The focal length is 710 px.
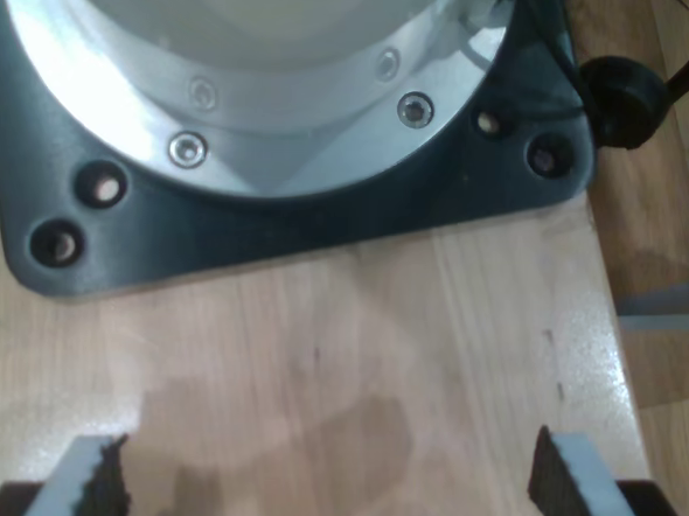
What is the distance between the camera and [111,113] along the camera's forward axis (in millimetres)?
160

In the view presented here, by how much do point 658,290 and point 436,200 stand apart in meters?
0.931

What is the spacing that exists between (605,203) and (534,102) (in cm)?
89.1

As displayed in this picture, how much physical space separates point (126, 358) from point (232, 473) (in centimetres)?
3.8

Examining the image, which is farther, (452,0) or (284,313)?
(284,313)

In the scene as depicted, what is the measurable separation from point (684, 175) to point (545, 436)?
40.37 inches

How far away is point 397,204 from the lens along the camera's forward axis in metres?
0.167

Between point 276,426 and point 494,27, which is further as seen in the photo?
point 276,426

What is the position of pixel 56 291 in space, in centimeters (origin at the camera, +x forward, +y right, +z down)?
(17.1, -6.9, 0.8)

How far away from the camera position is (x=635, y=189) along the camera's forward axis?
102.3 cm

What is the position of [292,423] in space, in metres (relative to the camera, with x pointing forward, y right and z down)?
(0.179, -0.013, 0.041)

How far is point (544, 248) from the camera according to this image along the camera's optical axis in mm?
189

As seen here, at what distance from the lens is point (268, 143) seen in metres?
0.140

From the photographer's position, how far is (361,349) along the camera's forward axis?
0.182 meters

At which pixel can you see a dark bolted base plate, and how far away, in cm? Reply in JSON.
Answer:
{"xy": [324, 224], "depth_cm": 16.4}

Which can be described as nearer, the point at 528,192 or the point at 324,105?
the point at 324,105

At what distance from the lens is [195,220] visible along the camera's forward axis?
15.8cm

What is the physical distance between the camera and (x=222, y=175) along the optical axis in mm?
160
